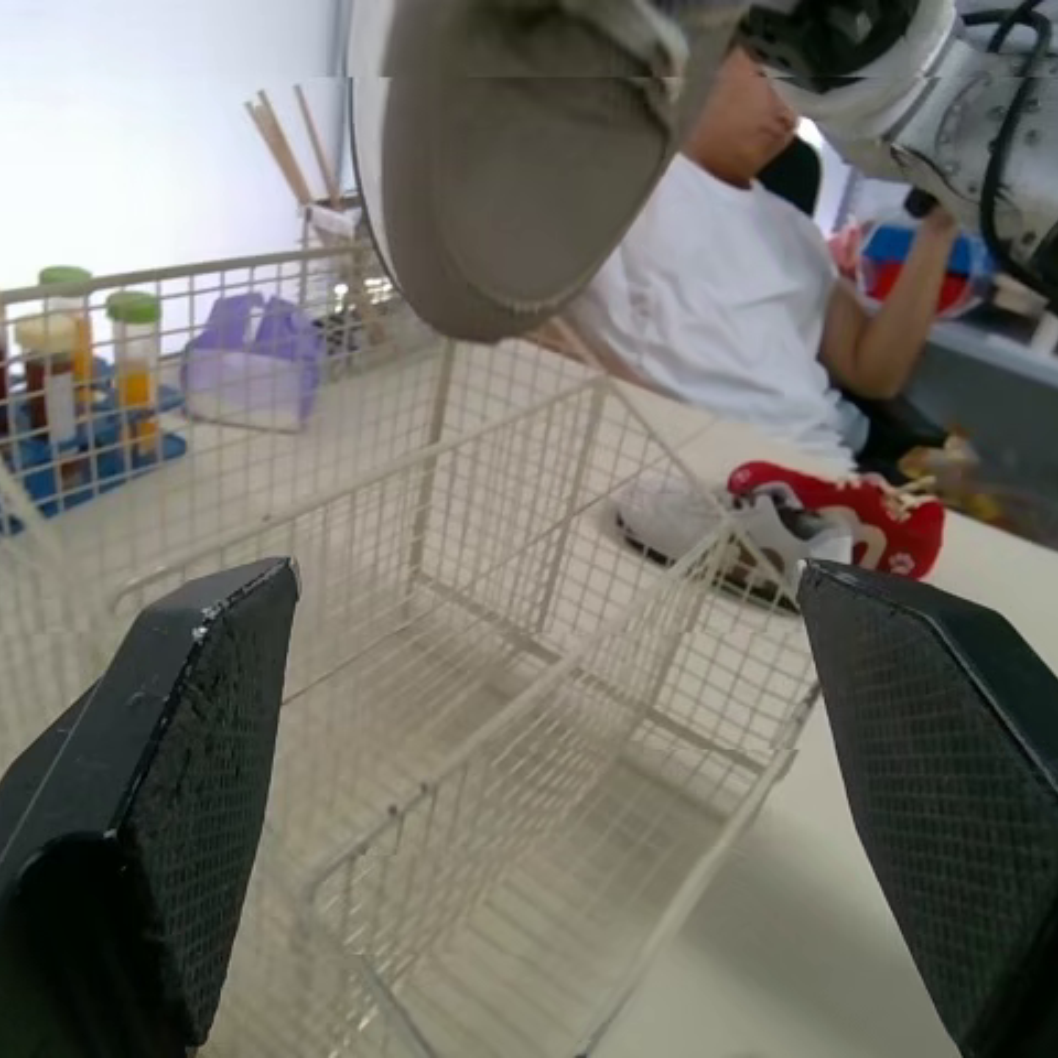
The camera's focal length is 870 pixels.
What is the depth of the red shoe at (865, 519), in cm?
62.7
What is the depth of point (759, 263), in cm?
111.7
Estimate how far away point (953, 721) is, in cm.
7.0
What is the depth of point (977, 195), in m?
0.32
